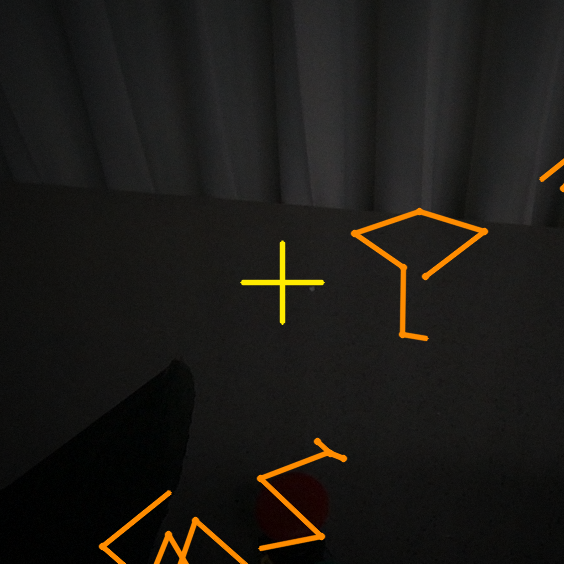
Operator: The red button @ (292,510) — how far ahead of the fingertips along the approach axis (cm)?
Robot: 8.3 cm
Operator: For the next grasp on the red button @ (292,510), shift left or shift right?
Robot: left
